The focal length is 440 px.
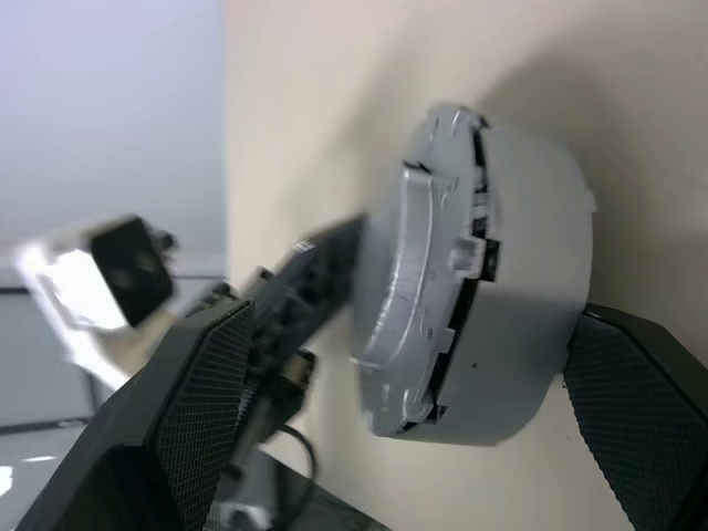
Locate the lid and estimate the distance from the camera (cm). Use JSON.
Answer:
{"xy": [404, 287], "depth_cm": 8.9}

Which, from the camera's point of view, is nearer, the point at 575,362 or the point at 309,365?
the point at 575,362

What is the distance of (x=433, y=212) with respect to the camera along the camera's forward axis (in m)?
0.091

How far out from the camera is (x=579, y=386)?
82mm

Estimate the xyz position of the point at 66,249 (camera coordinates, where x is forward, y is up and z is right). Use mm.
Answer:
(154, 6, -101)

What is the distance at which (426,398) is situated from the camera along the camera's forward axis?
0.085 meters

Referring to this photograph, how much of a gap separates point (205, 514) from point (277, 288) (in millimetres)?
98

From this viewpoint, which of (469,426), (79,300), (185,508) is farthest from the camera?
(79,300)

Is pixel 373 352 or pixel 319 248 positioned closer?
pixel 373 352

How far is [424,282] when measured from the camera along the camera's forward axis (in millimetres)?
88

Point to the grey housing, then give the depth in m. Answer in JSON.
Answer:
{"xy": [487, 278], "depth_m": 0.079}

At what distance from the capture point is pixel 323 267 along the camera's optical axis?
164 mm

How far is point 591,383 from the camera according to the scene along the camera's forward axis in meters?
0.079

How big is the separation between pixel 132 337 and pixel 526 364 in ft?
0.491

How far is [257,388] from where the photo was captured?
0.170 m

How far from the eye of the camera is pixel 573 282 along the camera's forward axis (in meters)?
0.083

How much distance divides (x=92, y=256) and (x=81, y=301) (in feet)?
0.064

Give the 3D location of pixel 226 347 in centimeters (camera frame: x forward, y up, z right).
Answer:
(8.1, -1.5, -2.3)

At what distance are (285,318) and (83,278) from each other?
7.4 centimetres
